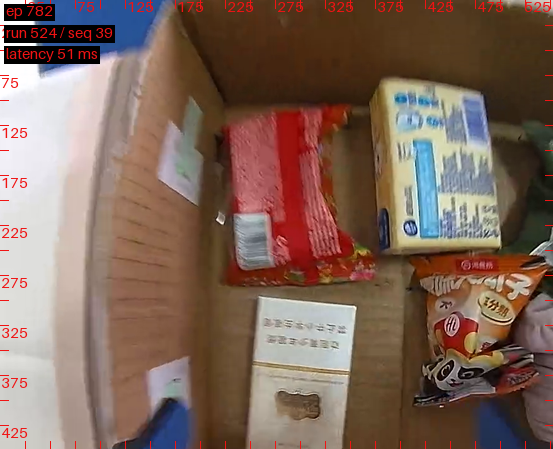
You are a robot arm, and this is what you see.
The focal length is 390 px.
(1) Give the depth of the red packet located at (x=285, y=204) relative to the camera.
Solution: about 20.2 cm
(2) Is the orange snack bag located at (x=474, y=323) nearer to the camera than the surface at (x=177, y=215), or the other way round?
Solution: the orange snack bag located at (x=474, y=323)
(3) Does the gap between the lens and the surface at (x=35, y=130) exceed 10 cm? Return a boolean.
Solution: true
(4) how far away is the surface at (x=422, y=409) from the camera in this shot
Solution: about 20.1 cm
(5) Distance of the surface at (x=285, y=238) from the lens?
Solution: about 19.9 cm
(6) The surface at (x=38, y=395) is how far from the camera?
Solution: about 24.7 cm
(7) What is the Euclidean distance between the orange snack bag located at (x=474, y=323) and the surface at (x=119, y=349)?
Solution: about 16.1 cm
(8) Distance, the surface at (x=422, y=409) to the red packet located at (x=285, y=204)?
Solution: about 14.6 cm
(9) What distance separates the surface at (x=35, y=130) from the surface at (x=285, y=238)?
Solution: about 25.6 cm
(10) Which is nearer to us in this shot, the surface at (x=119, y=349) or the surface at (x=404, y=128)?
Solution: the surface at (x=119, y=349)
